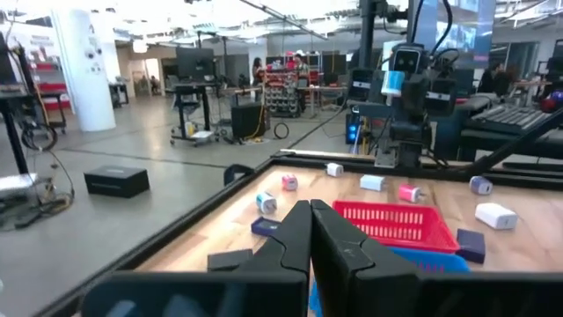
Estimate the distance from the camera to the spot at pixel (230, 248). Report lengths in centimetres. A rough figure will do. Write numbers in words.
Answer: forty-four centimetres
So how far away from us is the spot at pixel (262, 145) in this picture? Report lengths in centimetres. A rough figure will do. Write numbers in words.
Answer: four hundred sixteen centimetres
Distance of the spot at pixel (123, 55) relative to the spot at pixel (262, 145)? Report lengths in centimetres. A rough figure will do. Write numbers in words.
Answer: three hundred thirty centimetres
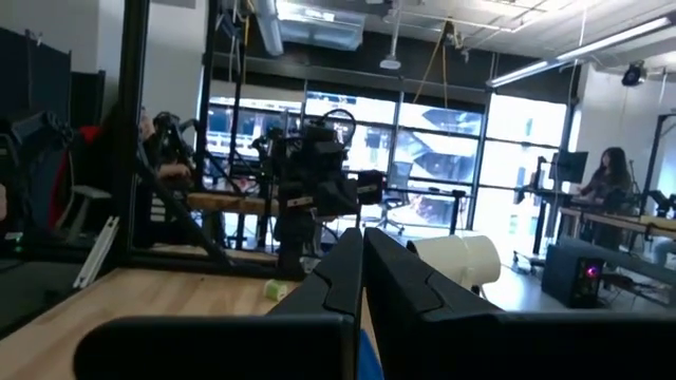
Estimate the distance from the camera to the spot at pixel (73, 212). Report lengths in centimetres. A rough figure will do. Write numbers in words.
Answer: two hundred centimetres
So how far away from us is the spot at pixel (95, 74) in this picture? Report lengths in centimetres. A rough figure will do. Write numbers in words.
Answer: three hundred twenty-nine centimetres
Distance of the spot at pixel (573, 231) relative to the spot at pixel (95, 74)? Report lengths in centimetres. A rough figure will do. Write numbers in words.
Answer: four hundred ninety centimetres
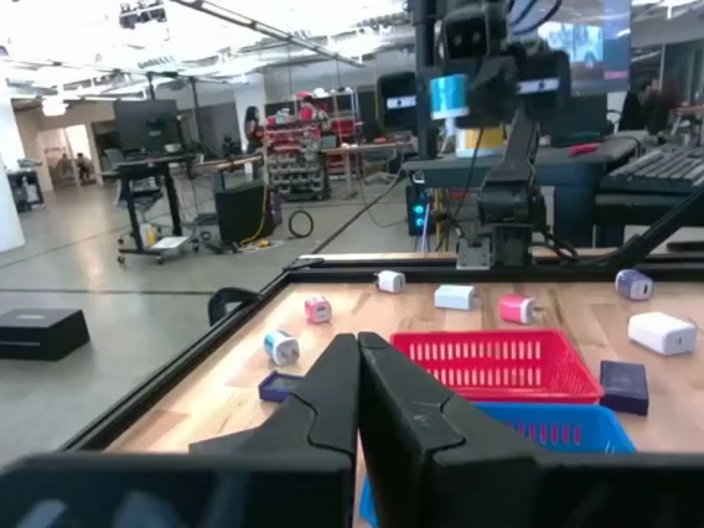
Estimate the distance from the camera to the spot at pixel (430, 150). Report lengths in centimetres. A rough figure will do. Write numbers in words.
Answer: one hundred twenty-four centimetres
So how far away from us is the spot at pixel (575, 55) in this picture? Report lengths in centimetres. A rough figure will do. Write numbers in words.
Answer: one hundred nineteen centimetres
Distance of the spot at pixel (495, 222) relative to the spot at pixel (16, 28)? Report lengths in centimetres. A rough figure will do. Write numbers in words.
Answer: five hundred forty-four centimetres
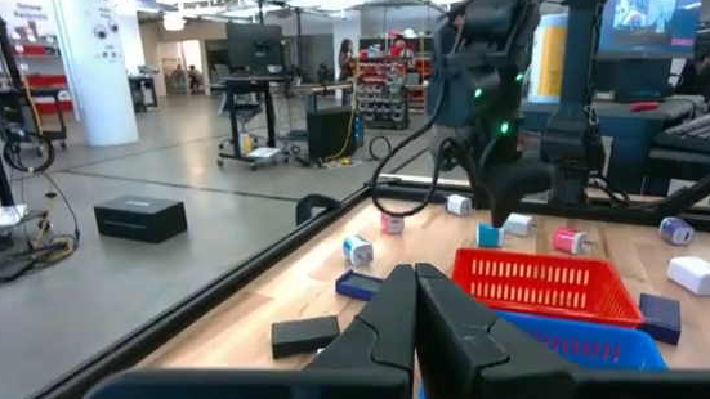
Estimate the distance from the camera to the spot at pixel (456, 243). Report lengths in centimetres. A rough figure will do. Write numbers in words.
Answer: sixty centimetres
So how far away from us is the spot at pixel (266, 161) in this picture? Report lengths in centimetres. A rough figure will do. Write numbers in words.
Answer: four hundred forty-nine centimetres
Distance of the spot at pixel (518, 161) relative to the spot at pixel (318, 13)? Report lengths in centimetres. A rough figure will do. Write numbers in words.
Answer: five hundred eight centimetres
